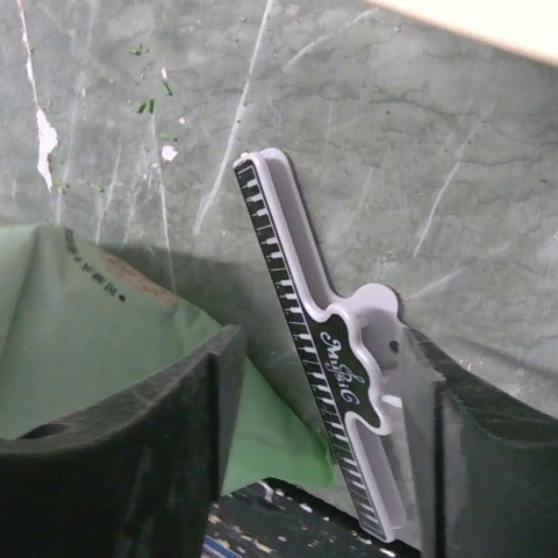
Measured sideways from the fingers, the position of the green litter bag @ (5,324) is nine centimetres to the left.
